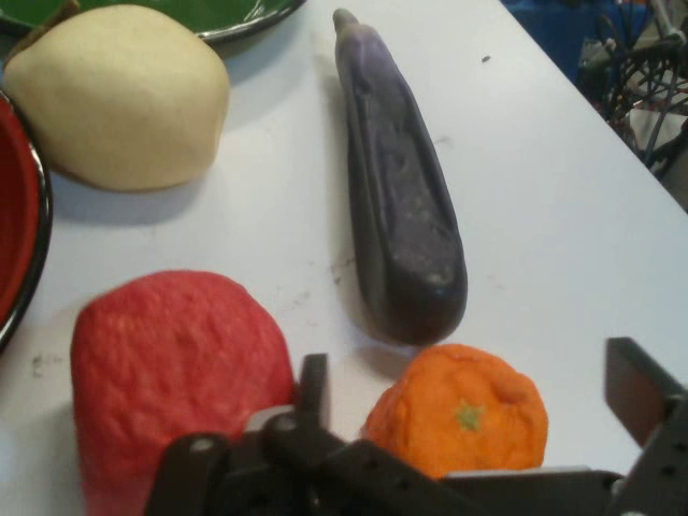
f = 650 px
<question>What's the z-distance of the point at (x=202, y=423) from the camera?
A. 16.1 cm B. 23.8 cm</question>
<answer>A</answer>
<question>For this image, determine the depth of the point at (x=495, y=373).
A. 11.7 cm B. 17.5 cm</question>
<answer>B</answer>
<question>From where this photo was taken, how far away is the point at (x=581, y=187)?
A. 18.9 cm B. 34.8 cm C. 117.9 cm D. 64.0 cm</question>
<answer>B</answer>
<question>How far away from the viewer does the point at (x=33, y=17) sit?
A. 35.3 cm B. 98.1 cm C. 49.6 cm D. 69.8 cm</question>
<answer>A</answer>
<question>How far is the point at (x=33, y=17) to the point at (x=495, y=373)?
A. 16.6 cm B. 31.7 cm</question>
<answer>B</answer>
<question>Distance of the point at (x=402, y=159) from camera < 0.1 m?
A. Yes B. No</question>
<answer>B</answer>
